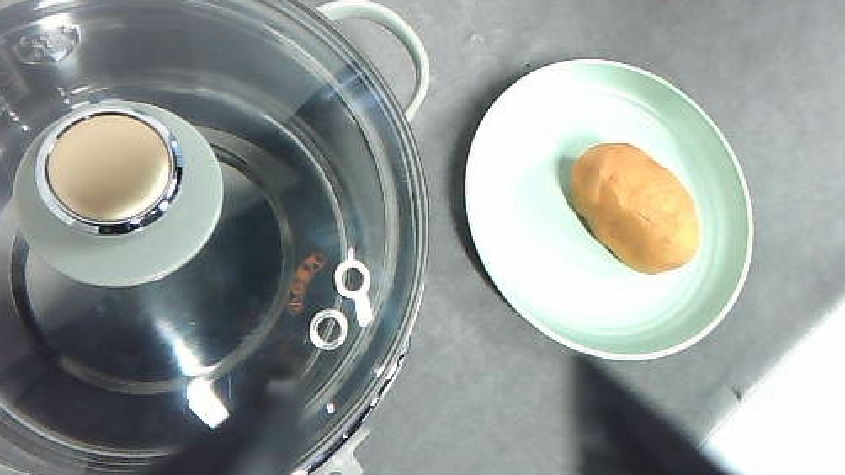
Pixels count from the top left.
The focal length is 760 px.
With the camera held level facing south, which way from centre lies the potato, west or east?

west

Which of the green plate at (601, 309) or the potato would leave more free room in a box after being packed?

the potato

